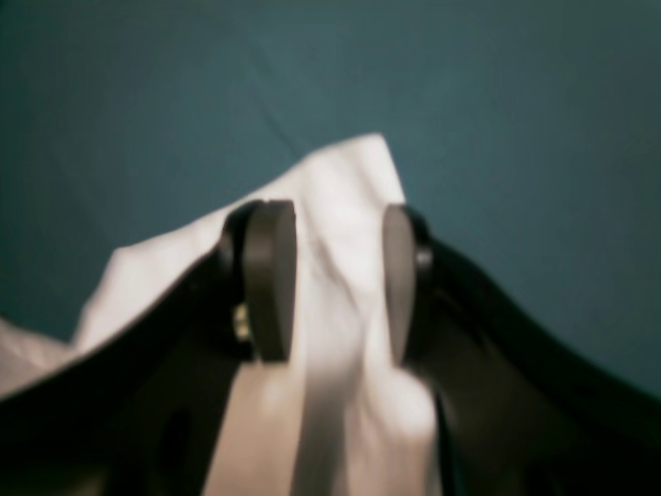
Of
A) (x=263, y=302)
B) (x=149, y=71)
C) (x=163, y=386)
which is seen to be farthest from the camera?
(x=149, y=71)

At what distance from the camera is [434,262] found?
0.277ft

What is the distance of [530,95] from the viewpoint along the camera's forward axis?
94mm

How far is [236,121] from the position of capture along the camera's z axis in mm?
166

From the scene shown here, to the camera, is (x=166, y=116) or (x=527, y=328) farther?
(x=166, y=116)

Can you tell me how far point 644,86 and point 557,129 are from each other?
18 millimetres

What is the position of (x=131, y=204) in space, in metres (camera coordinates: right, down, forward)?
(-0.117, -0.026, 0.224)

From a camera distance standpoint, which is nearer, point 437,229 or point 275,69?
point 437,229

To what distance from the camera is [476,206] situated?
0.101 meters

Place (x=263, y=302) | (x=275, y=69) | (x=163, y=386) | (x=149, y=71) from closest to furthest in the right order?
(x=163, y=386) → (x=263, y=302) → (x=275, y=69) → (x=149, y=71)

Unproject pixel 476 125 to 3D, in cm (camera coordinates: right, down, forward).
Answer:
(4.0, -3.3, 10.2)

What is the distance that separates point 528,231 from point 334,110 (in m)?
0.076

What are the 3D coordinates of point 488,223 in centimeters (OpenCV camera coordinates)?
(4.2, -0.6, 9.9)

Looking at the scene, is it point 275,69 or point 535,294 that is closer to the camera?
point 535,294

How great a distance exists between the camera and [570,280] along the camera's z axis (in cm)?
8.7

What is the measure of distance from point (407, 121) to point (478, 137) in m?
0.023

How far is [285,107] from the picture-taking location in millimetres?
148

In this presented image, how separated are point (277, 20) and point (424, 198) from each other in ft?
0.327

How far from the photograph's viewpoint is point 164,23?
0.207 meters

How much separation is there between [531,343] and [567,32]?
0.078m

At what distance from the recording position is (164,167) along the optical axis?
0.663 ft

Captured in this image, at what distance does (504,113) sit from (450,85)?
0.018 meters

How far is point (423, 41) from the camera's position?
11.3cm
